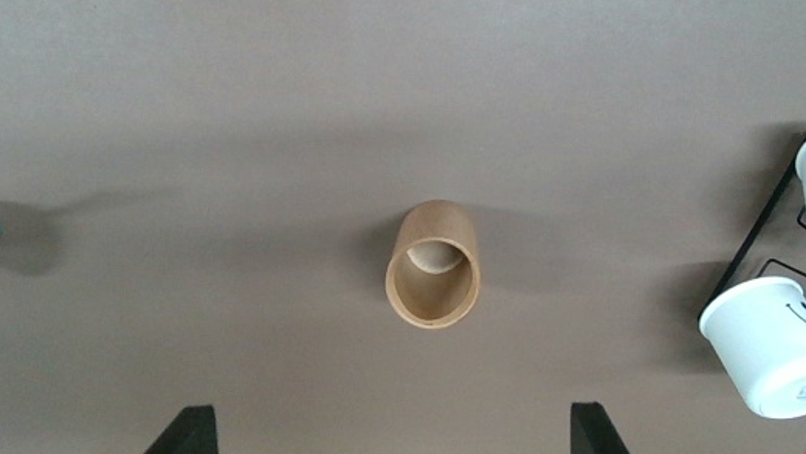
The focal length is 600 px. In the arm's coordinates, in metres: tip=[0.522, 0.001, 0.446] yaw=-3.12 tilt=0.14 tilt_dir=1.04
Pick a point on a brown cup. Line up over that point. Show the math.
Brown cup: at (433, 273)
Where the gripper would land: (450, 147)
Error right in the image: about -0.019 m
Error up in the image: about -0.125 m
Image right, in the arm's axes = (cos(yaw), sin(yaw)) = (cos(-3.12), sin(-3.12)) = (-1.000, -0.022)
Image up, in the arm's axes = (-sin(yaw), cos(yaw)) = (0.022, -1.000)
Move = error right * image right + error up * image up = -0.019 * (-1.000, -0.022) + (-0.125) * (0.022, -1.000) = (0.016, 0.125) m
New position = tip + move = (0.522, 0.001) + (0.016, 0.125) = (0.538, 0.126) m
Length of the move = sqrt(0.016^2 + 0.125^2) = 0.126 m
Lined up before the move (within 0.02 m)? 0.126 >= 0.02, so no
